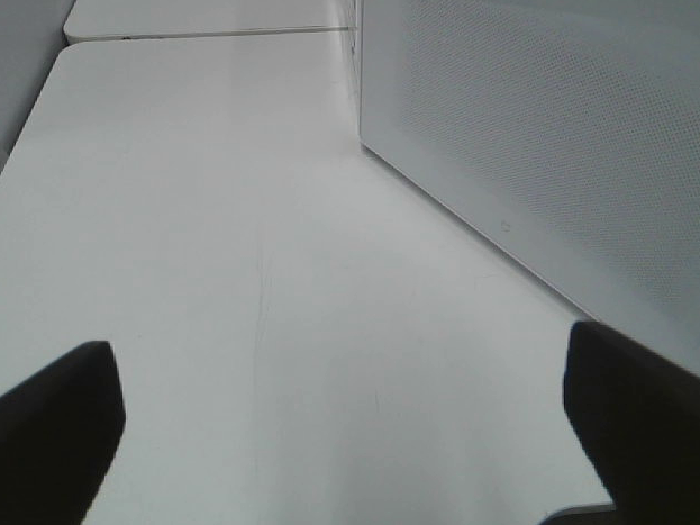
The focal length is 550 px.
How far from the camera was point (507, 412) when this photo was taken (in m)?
0.377

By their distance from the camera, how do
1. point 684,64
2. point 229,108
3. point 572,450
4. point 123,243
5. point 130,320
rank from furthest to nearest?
point 229,108
point 123,243
point 130,320
point 572,450
point 684,64

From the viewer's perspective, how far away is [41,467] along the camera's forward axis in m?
0.093

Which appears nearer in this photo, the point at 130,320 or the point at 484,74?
the point at 484,74

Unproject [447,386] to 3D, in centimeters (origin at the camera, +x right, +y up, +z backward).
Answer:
(6.7, -8.5, -38.9)

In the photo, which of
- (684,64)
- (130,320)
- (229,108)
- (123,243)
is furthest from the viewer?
(229,108)

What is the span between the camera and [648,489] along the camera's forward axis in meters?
0.097

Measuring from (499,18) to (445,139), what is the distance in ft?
0.368

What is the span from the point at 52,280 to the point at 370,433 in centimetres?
28.3

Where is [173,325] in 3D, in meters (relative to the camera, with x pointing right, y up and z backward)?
(-0.133, -0.047, -0.422)

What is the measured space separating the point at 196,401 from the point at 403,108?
27.8cm

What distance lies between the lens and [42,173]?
1.743 feet

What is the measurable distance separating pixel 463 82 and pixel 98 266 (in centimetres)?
32.4

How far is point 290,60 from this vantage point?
648mm

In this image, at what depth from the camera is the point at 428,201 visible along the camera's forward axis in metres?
0.499

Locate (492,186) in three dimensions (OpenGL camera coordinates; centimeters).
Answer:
(10.9, 5.8, -42.1)

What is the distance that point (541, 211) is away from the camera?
0.394 metres

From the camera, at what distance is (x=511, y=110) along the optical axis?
368mm

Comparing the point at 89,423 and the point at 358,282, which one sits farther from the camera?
the point at 358,282

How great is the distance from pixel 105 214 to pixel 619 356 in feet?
1.577

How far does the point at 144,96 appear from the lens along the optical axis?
1.996 feet

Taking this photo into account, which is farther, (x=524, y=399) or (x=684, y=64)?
(x=524, y=399)

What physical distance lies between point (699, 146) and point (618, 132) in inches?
1.71
